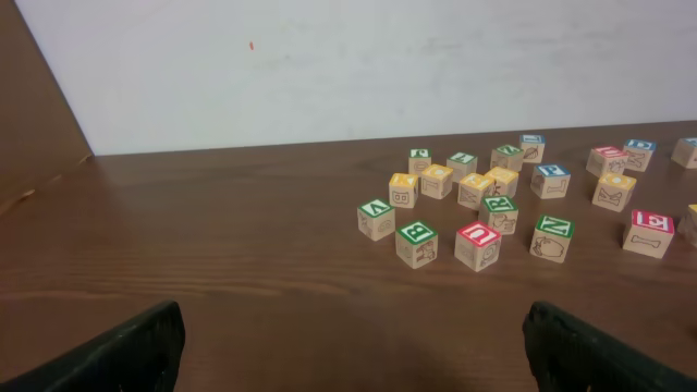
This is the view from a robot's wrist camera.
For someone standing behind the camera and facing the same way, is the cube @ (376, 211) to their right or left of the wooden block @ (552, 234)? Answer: left
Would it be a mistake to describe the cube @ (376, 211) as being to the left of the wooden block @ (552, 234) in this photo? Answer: no
